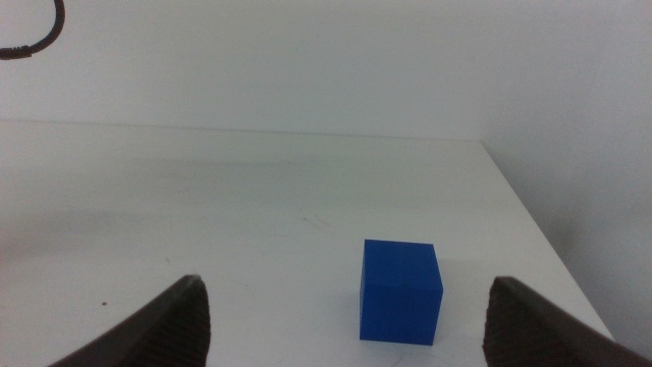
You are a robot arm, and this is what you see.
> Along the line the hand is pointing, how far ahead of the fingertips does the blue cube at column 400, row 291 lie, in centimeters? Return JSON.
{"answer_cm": 14.6}
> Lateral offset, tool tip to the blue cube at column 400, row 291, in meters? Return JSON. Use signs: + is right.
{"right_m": 0.041}
